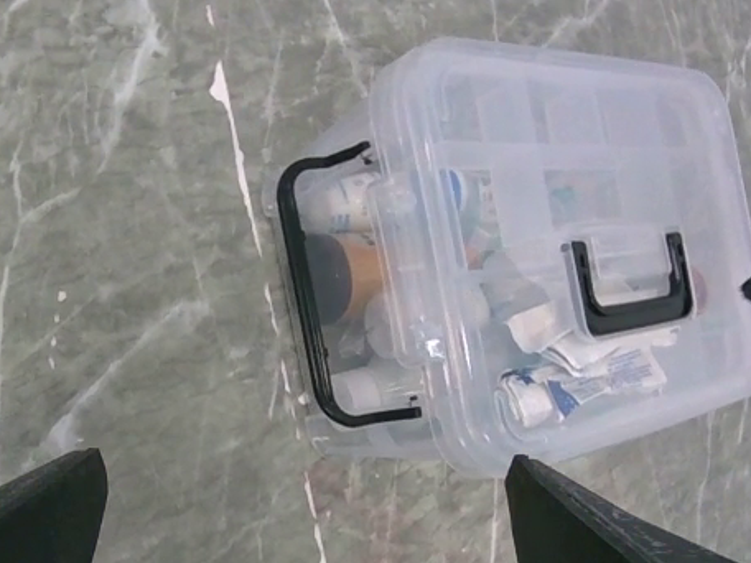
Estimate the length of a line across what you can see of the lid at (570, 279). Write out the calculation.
True size ≈ 16.7 cm
Endpoints: (519, 46), (606, 444)
Size in the image = sqrt((606 - 519)^2 + (444 - 46)^2) = 407 px
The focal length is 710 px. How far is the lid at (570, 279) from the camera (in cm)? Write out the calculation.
Distance = focal length * true size / size in the image = 710 * 16.7 / 407 = 29.1 cm
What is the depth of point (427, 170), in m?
0.258
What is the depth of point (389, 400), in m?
0.294
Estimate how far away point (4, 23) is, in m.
0.305
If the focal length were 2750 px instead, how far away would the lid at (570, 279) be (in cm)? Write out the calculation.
Distance = focal length * true size / size in the image = 2750 * 16.7 / 407 = 112.8 cm
